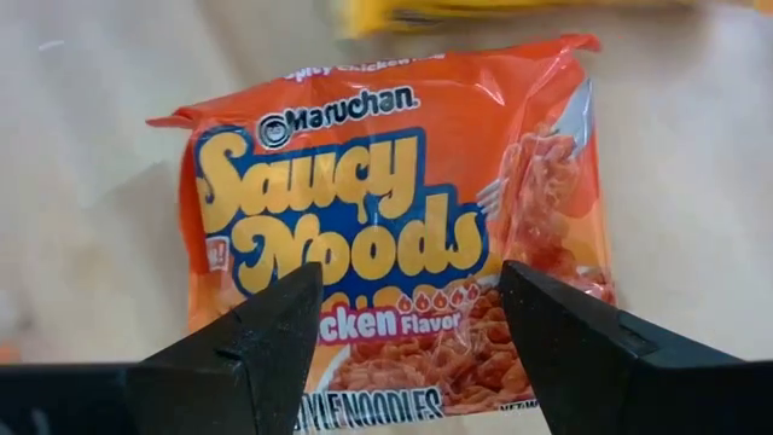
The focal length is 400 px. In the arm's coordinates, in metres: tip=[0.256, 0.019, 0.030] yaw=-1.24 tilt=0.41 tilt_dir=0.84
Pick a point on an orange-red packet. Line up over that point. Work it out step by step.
Orange-red packet: at (401, 169)
Going straight down, the gripper lands at: (419, 282)
Gap right in the image ≈ -0.005 m
Gap up in the image ≈ 0.031 m
Image right, in the arm's axes = (cos(yaw), sin(yaw)) = (cos(-1.24), sin(-1.24)) = (0.325, -0.946)
Image up, in the arm's axes = (-sin(yaw), cos(yaw)) = (0.946, 0.325)
Move = gap right × image right + gap up × image up = -0.005 × (0.325, -0.946) + 0.031 × (0.946, 0.325) = (0.028, 0.015) m
New position = tip + move = (0.256, 0.019) + (0.028, 0.015) = (0.284, 0.034) m
Distance to move = √(0.028² + 0.015²) = 0.032 m
Lined up to begin with (within 0.02 m)? 0.032 ≥ 0.02, so no
